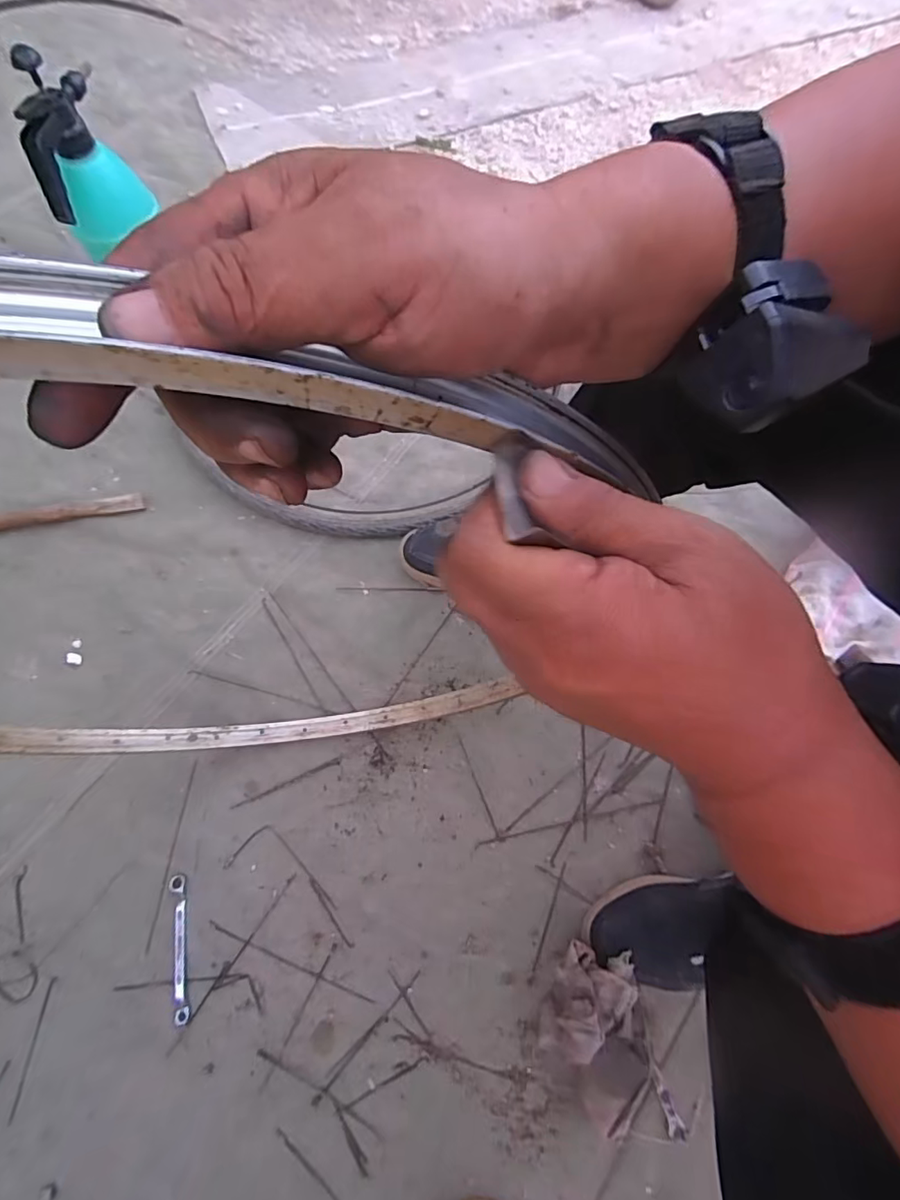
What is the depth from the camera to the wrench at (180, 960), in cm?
56.2
